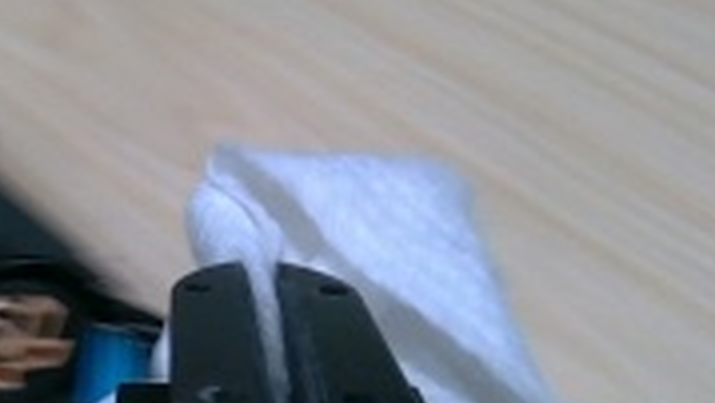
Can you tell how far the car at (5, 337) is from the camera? approx. 121 mm
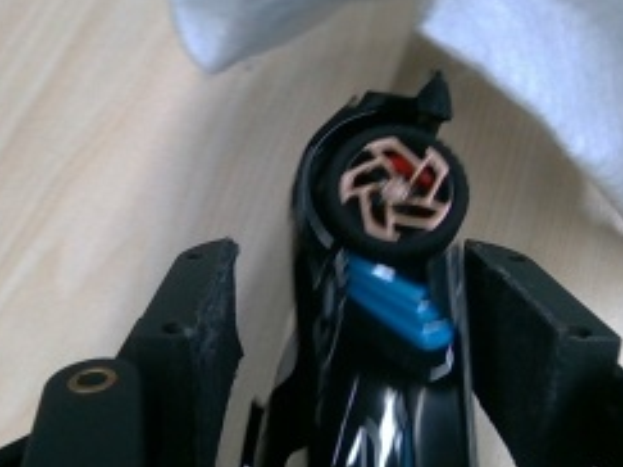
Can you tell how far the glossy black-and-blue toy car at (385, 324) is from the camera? approx. 69 mm
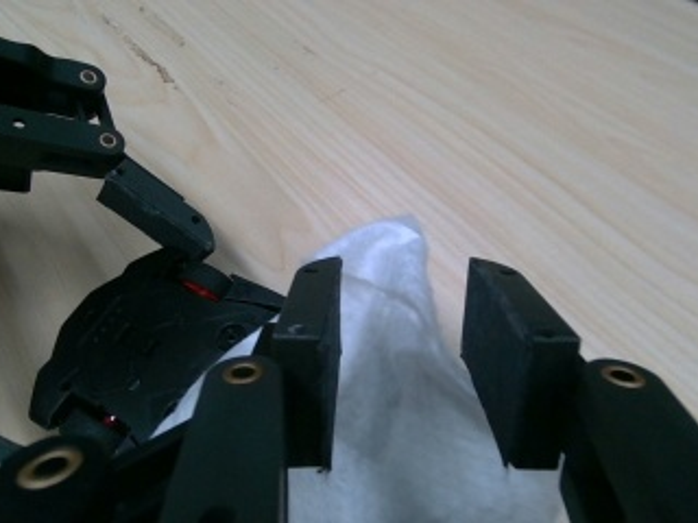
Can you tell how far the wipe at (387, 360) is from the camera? approx. 171 mm
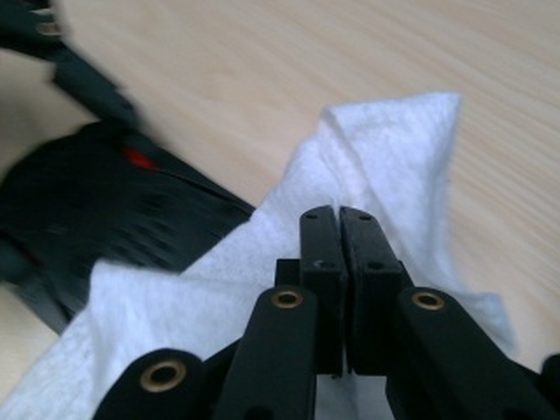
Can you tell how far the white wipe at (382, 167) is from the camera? approx. 105 mm
